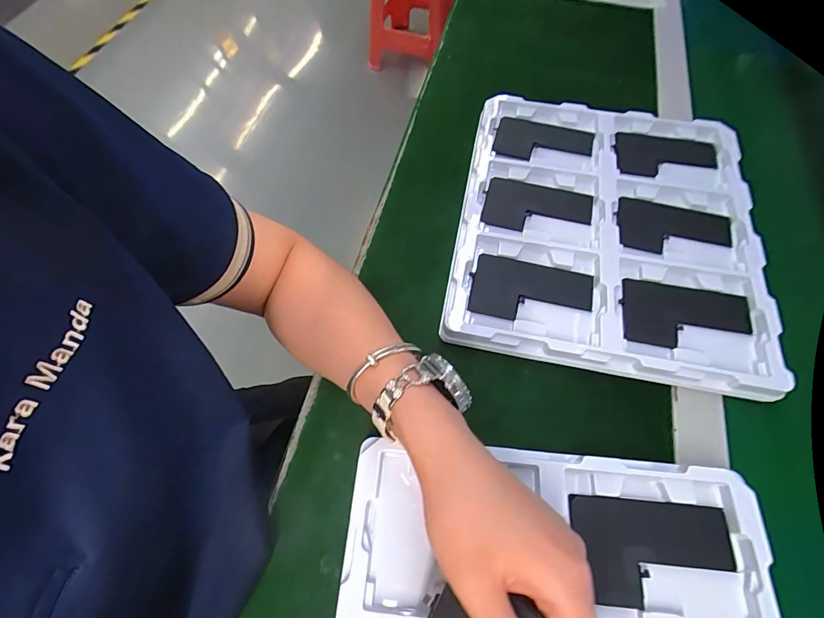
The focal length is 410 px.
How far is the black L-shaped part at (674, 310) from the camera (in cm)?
35.8
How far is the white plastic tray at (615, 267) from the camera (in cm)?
40.8
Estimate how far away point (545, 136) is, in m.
0.449
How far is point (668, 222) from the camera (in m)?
0.394
